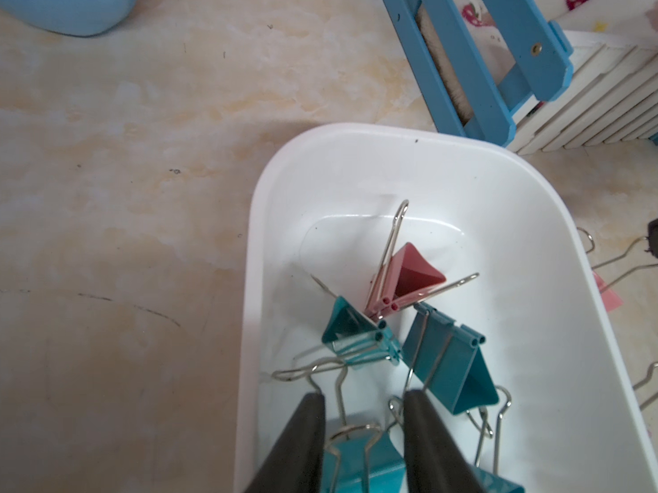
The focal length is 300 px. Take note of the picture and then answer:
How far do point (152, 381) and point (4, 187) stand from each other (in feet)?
0.393

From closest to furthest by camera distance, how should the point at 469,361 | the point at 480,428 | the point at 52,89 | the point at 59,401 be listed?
1. the point at 469,361
2. the point at 59,401
3. the point at 480,428
4. the point at 52,89

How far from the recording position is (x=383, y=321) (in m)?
0.121

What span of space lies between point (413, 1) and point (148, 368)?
0.307 m

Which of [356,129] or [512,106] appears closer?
[356,129]

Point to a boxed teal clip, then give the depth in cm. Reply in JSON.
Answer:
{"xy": [364, 469], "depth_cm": 12.6}

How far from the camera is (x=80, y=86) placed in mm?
192

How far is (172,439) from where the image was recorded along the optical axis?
14.4cm

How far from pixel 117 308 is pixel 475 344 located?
16.8 cm

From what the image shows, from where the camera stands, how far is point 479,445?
0.529ft

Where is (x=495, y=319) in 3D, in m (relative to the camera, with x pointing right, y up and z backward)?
(0.110, -0.045, -0.188)

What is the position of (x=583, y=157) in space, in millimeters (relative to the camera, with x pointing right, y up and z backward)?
(251, 82, -269)

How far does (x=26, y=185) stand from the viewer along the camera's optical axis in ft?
0.553

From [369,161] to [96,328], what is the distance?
0.152 m

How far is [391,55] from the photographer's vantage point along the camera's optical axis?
25.9 cm

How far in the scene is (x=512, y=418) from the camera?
17.0cm

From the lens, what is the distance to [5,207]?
6.43 inches

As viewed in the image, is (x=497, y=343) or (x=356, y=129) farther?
(x=497, y=343)
